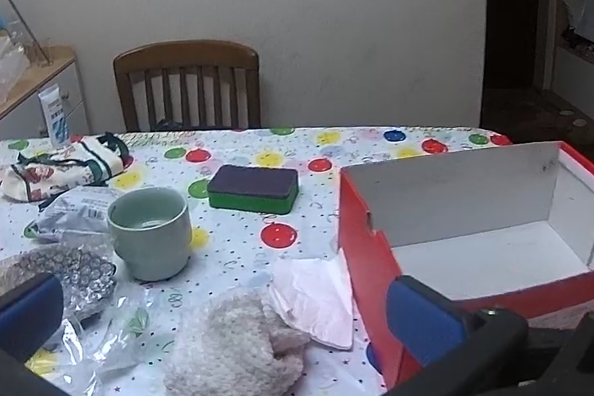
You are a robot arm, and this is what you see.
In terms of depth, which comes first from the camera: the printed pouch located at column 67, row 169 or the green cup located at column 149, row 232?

green cup

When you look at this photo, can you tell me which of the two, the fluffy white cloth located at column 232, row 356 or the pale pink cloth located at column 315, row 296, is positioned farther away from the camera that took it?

pale pink cloth

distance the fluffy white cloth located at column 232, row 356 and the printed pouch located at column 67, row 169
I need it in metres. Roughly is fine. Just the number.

0.44

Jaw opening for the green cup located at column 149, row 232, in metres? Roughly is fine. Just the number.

0.08

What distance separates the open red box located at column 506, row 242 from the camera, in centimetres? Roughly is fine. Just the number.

48

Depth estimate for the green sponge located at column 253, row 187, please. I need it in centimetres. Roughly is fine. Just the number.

61

